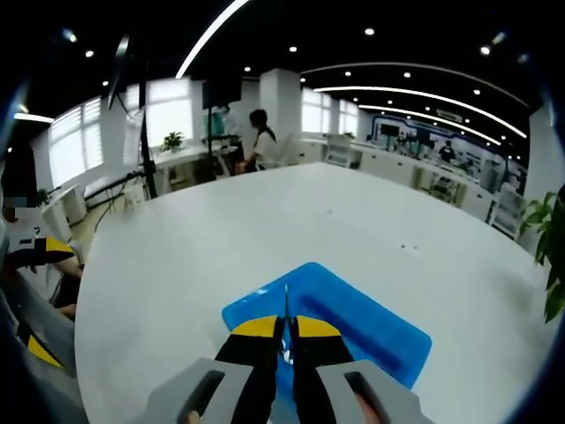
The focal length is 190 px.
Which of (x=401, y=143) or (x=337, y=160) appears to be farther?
(x=401, y=143)

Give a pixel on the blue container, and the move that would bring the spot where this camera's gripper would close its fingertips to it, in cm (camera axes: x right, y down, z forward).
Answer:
(371,329), offset (8.7, 4.6, 3.5)

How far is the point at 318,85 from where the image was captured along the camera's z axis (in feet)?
14.27

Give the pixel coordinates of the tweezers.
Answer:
(286,305)

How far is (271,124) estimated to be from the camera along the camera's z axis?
385.8 centimetres

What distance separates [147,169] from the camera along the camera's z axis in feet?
2.06

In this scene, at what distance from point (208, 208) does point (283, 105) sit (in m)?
4.16

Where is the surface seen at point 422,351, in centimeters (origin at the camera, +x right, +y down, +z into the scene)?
(12.3, 11.1, 10.4)

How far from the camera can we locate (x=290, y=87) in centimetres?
346.0

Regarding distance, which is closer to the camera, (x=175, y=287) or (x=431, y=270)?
(x=175, y=287)

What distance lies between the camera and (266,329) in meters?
0.08

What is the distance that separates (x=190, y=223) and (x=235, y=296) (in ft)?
0.81

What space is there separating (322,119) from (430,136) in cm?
334.7

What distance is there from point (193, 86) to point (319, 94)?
3619 millimetres

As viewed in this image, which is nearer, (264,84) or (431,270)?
(431,270)

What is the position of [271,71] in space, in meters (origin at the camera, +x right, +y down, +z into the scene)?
(-0.296, -3.536, 3.179)

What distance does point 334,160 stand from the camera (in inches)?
110.86

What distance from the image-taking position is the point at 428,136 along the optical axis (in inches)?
142.40

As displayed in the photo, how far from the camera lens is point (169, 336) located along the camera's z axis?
0.528 ft
